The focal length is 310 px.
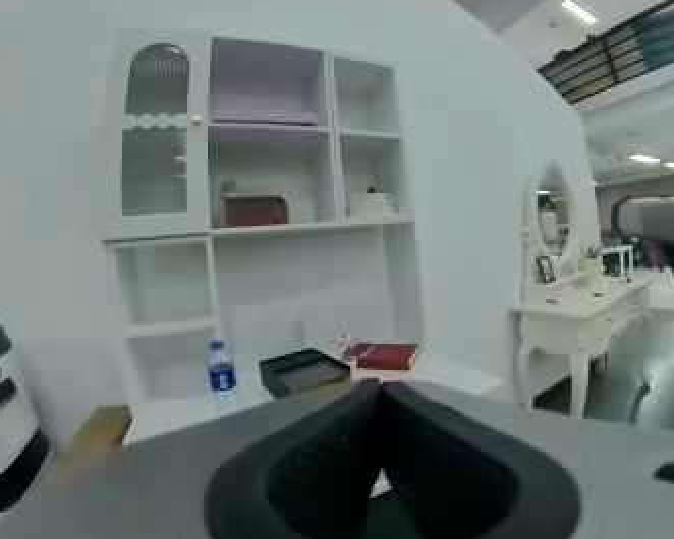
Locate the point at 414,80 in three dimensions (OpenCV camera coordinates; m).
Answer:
(0.367, -0.942, 1.314)

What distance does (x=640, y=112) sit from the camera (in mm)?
2657

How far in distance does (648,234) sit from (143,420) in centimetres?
108.8

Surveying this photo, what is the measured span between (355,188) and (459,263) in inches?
24.56

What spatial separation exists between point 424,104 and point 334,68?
0.542 meters

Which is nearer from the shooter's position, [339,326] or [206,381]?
[206,381]

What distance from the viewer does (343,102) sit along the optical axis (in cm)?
121.7

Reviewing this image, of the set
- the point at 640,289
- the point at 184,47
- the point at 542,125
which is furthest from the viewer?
the point at 542,125

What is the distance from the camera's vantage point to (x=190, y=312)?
107.1 cm

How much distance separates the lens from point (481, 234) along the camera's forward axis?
4.770 feet

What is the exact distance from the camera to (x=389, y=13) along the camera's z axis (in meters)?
1.281

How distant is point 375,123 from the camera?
1.200 m

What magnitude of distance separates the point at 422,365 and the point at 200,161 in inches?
36.94

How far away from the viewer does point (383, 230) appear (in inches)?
51.95

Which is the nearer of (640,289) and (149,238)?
(149,238)

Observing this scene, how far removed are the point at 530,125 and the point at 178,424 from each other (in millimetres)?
2342

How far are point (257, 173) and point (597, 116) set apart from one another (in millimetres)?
5036

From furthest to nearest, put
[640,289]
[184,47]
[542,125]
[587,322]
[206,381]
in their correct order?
[542,125] > [640,289] > [587,322] > [206,381] > [184,47]

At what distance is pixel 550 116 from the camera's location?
172.6 cm

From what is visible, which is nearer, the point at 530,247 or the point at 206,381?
the point at 206,381

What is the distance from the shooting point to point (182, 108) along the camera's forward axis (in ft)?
2.566

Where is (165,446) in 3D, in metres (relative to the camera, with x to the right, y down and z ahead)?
(-0.044, 0.046, 0.071)

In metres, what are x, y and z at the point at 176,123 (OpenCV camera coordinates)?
(-0.468, -0.402, 0.777)
